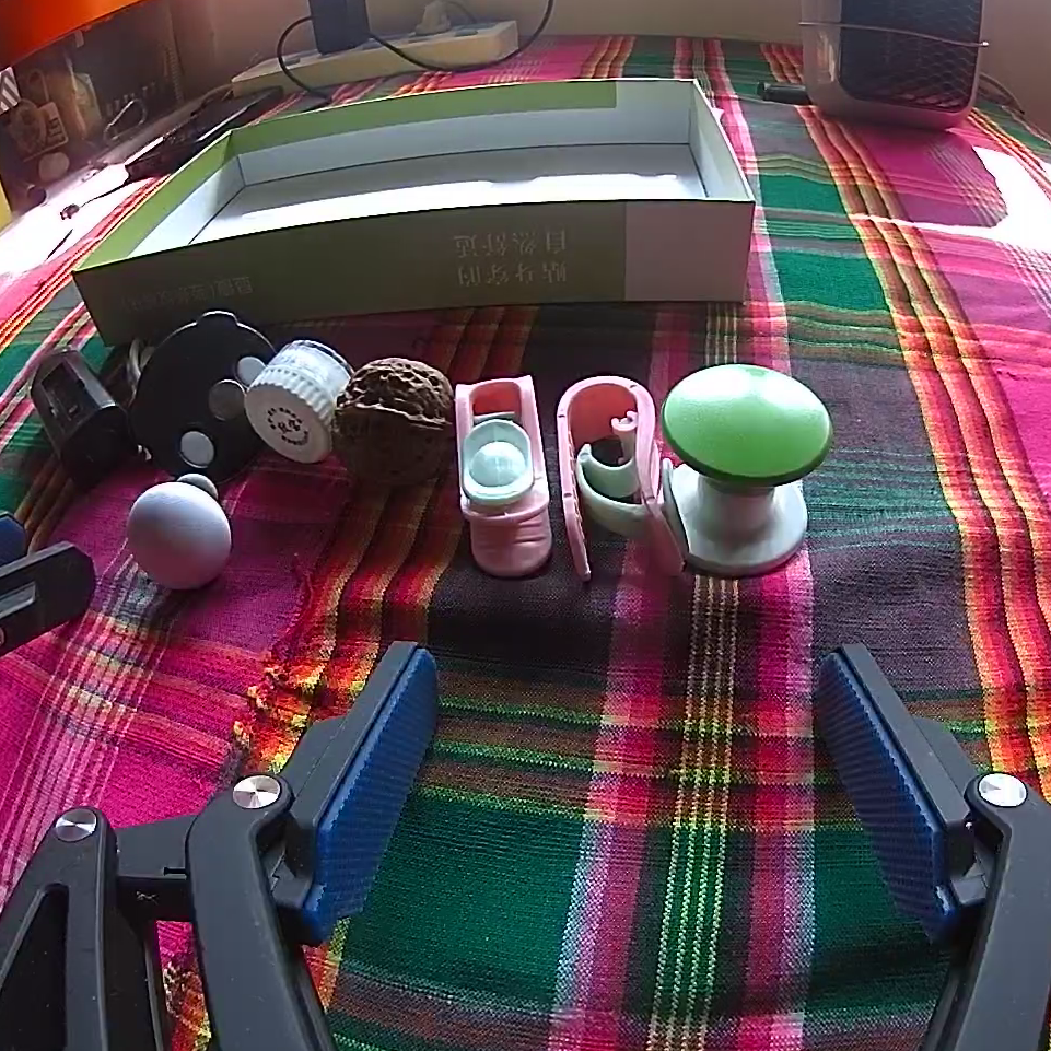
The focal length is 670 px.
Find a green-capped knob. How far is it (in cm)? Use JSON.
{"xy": [745, 425], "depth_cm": 12.7}
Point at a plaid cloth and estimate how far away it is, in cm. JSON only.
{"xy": [629, 944], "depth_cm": 9.0}
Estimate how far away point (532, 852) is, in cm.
10.2
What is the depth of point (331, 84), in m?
0.46
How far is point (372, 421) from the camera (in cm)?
14.1
